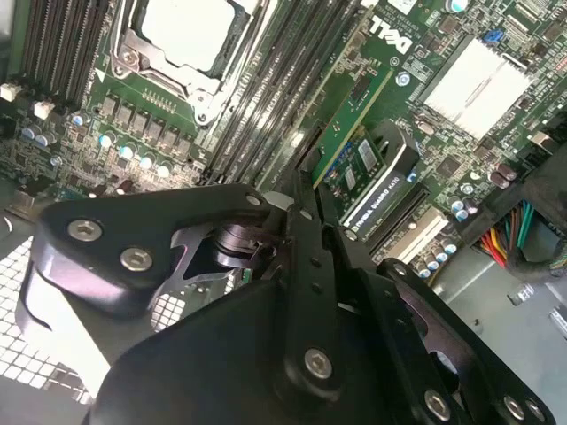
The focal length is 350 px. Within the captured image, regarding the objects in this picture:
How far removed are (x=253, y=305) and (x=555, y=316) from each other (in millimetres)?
184

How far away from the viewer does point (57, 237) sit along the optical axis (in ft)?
0.23

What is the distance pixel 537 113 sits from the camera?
210 millimetres

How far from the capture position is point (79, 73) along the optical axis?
0.21 m

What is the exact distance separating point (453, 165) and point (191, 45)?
178mm

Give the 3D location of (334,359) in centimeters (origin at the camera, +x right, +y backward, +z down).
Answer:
(1.0, -6.7, 2.9)

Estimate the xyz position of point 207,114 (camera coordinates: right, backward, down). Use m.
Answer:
(-0.047, -0.221, -0.060)

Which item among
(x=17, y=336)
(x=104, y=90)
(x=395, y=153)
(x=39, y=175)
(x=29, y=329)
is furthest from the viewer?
(x=39, y=175)

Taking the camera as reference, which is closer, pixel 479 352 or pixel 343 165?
pixel 479 352

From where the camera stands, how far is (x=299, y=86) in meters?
0.21

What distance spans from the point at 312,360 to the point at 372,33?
0.19 meters

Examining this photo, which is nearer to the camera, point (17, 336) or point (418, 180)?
point (17, 336)

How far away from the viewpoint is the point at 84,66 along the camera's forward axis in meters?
0.21

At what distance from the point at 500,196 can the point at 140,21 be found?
24.3cm

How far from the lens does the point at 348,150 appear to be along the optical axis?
212mm

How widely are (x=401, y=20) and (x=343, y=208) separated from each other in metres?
0.11

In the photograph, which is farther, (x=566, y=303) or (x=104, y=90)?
(x=104, y=90)

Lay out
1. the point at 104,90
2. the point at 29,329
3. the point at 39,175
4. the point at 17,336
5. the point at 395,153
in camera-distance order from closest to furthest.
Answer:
the point at 29,329, the point at 395,153, the point at 17,336, the point at 104,90, the point at 39,175

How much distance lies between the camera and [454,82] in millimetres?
193

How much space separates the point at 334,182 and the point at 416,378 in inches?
5.71

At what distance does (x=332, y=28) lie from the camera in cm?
19.2

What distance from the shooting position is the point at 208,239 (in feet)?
0.37

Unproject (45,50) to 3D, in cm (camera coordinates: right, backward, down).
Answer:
(-14.1, -20.6, -9.5)
